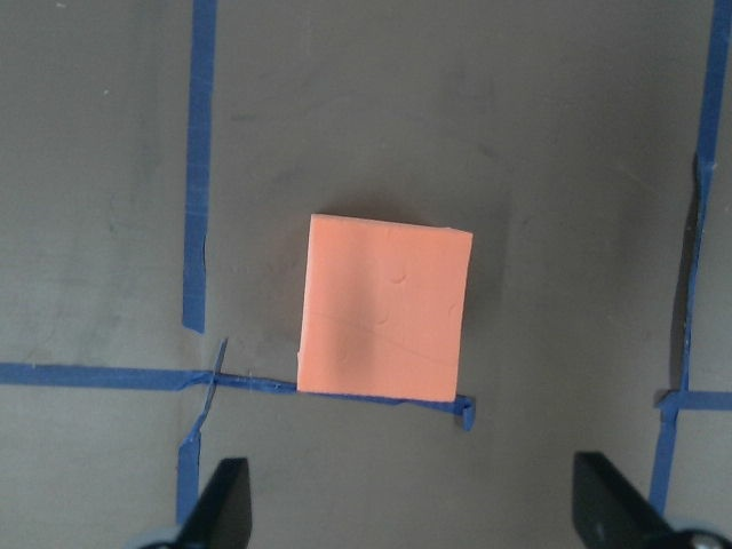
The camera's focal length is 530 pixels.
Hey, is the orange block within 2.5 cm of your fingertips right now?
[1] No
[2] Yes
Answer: 1
